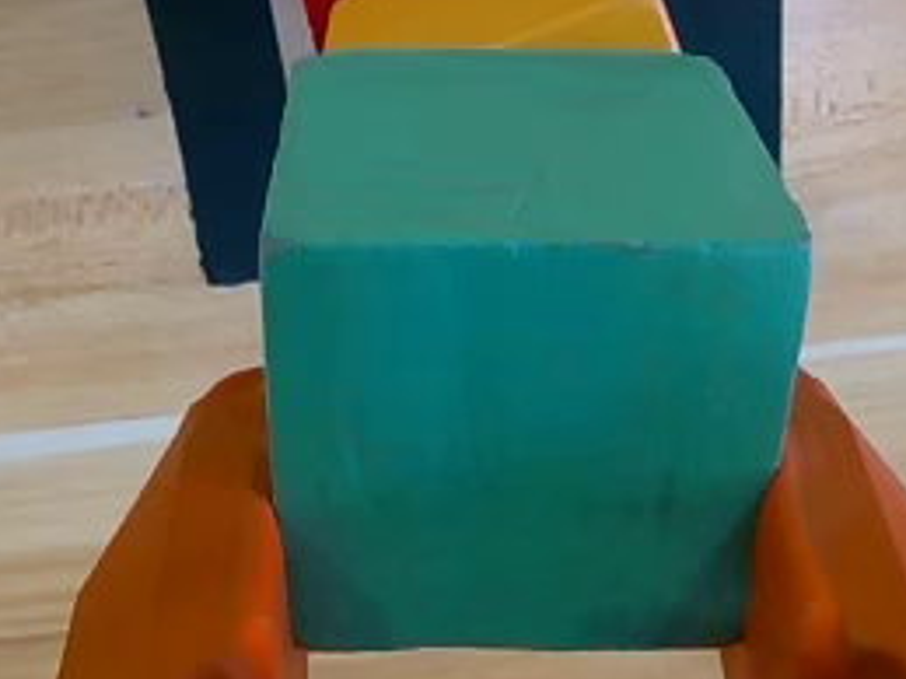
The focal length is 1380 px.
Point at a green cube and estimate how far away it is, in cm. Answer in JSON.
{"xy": [533, 341], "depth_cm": 10.1}
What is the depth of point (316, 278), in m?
0.098
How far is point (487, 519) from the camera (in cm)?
10.9
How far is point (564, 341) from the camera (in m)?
0.101
